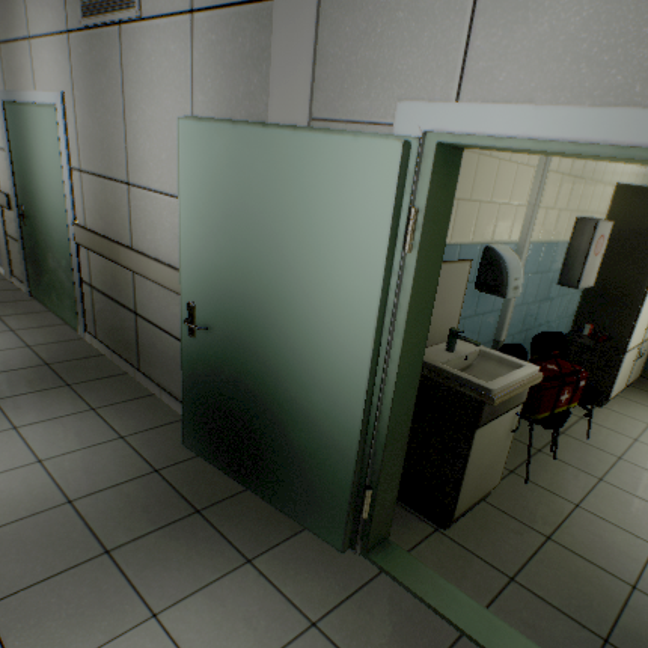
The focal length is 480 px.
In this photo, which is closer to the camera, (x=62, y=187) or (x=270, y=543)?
(x=270, y=543)

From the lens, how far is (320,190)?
7.17ft

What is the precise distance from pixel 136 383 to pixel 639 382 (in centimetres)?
562

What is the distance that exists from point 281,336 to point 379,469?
84cm

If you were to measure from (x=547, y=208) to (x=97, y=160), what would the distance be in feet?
11.7

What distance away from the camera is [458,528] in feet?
9.11

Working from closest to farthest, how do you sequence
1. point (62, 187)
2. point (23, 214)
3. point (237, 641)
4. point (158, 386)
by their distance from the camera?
point (237, 641) < point (158, 386) < point (62, 187) < point (23, 214)

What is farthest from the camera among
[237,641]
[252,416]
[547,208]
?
[547,208]

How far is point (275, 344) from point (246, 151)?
36.9 inches

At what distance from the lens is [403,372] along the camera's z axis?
220 centimetres

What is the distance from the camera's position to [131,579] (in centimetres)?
227

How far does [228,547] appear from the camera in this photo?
2505mm

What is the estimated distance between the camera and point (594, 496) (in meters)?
3.20

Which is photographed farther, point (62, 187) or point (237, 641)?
point (62, 187)

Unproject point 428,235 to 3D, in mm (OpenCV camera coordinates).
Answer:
(442, -356, 2025)

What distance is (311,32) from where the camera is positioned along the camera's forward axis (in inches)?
89.3

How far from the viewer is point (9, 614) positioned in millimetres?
2060

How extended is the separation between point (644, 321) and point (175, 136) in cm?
449

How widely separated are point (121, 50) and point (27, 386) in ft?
8.47

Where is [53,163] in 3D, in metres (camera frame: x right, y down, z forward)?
(-2.48, -1.45, 4.90)

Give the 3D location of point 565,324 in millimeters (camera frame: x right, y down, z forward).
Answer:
(2483, 20, 4762)

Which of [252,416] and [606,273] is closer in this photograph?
[252,416]

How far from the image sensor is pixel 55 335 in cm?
513
